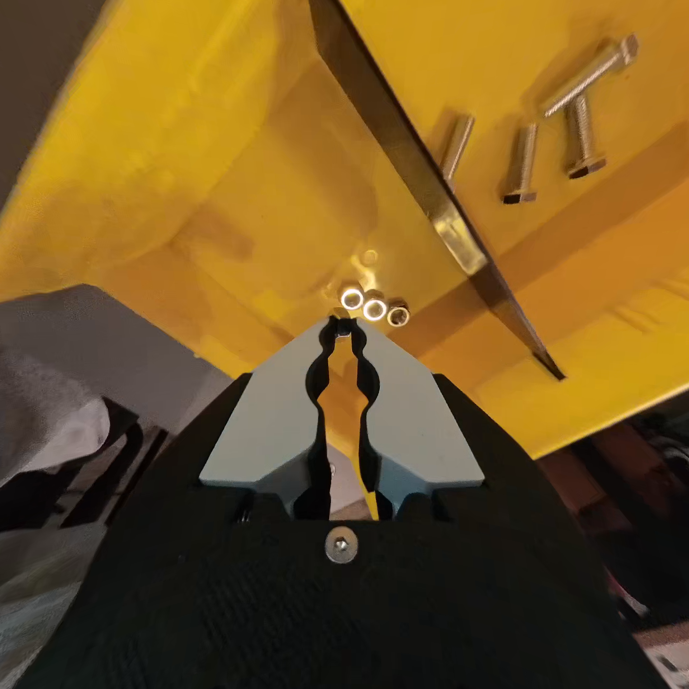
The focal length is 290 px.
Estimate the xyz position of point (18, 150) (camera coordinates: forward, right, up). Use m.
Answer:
(0.155, -0.175, 0.104)

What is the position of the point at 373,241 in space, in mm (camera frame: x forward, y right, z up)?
(183, 18, 65)

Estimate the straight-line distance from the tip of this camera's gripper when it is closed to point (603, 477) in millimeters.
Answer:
1522

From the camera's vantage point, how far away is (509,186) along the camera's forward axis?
169 mm

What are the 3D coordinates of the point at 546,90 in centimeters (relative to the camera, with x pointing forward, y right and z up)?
(14.6, 10.2, 12.8)

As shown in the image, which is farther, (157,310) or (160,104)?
(157,310)

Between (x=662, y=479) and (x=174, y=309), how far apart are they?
63.52 inches

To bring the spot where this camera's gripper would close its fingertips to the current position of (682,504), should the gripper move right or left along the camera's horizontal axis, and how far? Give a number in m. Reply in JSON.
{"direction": "right", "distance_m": 1.169}

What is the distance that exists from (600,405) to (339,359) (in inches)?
6.33

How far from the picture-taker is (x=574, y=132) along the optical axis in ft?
0.498

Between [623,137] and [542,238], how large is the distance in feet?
0.193

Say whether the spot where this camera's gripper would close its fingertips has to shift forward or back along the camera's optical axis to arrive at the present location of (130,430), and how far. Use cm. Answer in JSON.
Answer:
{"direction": "forward", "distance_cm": 46.5}

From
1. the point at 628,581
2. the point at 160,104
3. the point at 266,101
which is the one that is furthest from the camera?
the point at 628,581

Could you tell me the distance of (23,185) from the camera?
2.89 inches

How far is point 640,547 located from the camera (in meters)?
1.003

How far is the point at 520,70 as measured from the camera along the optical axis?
5.56 inches

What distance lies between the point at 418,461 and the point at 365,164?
15.7cm

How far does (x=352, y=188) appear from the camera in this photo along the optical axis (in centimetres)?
16.6

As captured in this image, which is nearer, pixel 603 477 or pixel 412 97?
pixel 412 97

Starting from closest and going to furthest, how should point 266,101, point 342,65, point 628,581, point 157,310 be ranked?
point 342,65, point 266,101, point 157,310, point 628,581

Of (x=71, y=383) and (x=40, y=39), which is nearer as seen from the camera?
(x=40, y=39)

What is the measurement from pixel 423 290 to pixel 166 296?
161 millimetres

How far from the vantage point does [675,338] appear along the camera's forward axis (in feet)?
0.436

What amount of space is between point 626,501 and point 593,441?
0.248 metres

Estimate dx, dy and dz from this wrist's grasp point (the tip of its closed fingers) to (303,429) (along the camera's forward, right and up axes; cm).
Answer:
(-7.7, -1.1, -3.6)

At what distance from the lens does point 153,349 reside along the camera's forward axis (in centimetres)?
22.5

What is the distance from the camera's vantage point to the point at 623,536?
1056 mm
